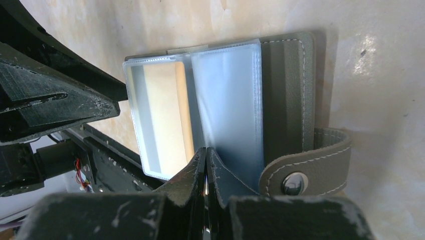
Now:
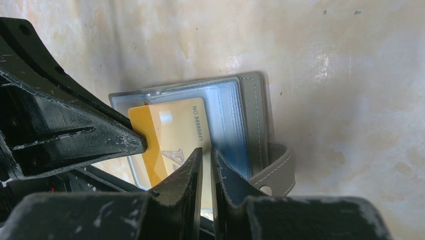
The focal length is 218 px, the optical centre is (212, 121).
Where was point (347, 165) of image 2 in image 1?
out of view
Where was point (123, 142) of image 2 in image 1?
moved
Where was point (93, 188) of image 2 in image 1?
[114, 162]
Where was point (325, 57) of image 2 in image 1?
out of view
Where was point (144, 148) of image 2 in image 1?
moved
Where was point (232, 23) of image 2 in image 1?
out of view
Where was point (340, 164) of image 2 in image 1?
out of view
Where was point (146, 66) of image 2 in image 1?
[172, 24]
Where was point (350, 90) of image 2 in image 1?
out of view
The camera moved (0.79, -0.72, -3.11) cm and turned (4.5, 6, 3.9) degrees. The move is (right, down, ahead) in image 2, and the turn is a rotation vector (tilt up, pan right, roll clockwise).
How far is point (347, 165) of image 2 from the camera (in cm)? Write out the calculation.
In image 1: out of view, so can't triangulate
Estimated depth ≈ 10.7 cm
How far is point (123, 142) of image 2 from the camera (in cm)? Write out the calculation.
In image 1: it moved, so can't triangulate
Estimated depth ≈ 15.1 cm
